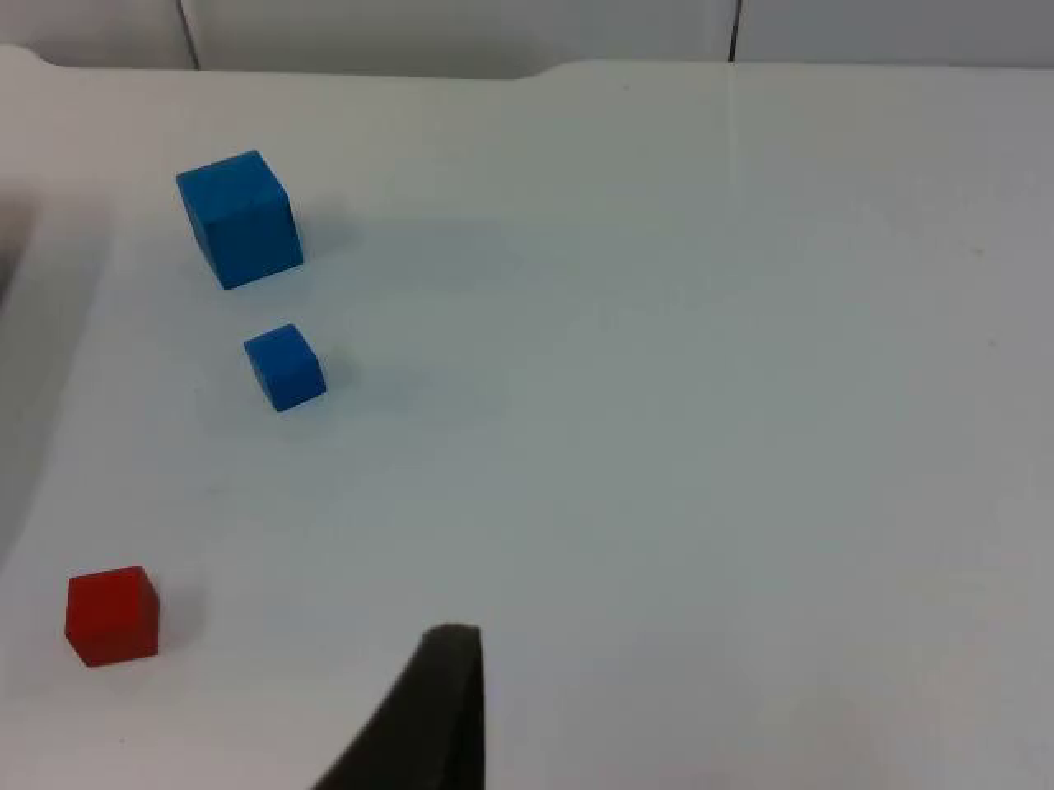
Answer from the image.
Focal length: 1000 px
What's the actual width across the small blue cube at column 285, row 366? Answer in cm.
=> 3.2
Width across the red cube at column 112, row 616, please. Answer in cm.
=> 3.8
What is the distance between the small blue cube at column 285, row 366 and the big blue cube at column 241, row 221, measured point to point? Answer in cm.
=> 9.9
